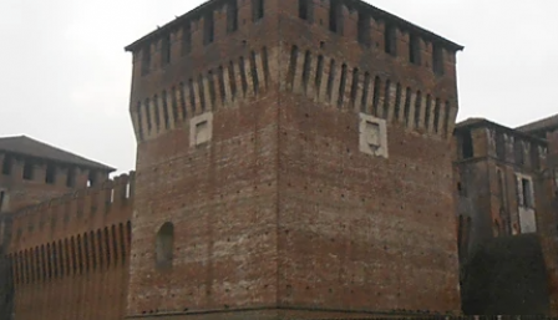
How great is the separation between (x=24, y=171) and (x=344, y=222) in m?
23.4

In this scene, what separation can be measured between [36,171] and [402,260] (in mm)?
23410

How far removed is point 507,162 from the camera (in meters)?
35.6

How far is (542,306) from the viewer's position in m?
25.7

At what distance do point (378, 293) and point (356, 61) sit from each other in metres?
6.36

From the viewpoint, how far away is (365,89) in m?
21.2

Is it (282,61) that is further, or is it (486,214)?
(486,214)

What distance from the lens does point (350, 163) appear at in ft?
67.2

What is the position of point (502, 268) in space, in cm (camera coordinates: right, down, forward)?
(827, 400, 2789)

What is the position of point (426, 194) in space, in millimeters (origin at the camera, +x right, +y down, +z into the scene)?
(4422, 1043, 22582)

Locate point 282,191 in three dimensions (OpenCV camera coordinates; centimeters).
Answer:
(8, 75, 1845)

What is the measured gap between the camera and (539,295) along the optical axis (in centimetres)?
2595

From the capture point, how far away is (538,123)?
130ft

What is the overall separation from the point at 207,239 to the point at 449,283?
7.54 metres

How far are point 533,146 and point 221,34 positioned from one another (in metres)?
22.0

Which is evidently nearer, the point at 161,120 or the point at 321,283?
the point at 321,283

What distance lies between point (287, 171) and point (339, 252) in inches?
101

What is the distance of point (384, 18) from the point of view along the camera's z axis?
72.9 ft

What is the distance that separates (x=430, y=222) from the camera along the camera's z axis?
2245cm

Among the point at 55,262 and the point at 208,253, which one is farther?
the point at 55,262

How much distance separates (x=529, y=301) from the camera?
2609 centimetres

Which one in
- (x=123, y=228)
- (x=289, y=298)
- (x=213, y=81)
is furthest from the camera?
(x=123, y=228)

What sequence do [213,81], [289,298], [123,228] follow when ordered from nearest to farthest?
[289,298], [213,81], [123,228]
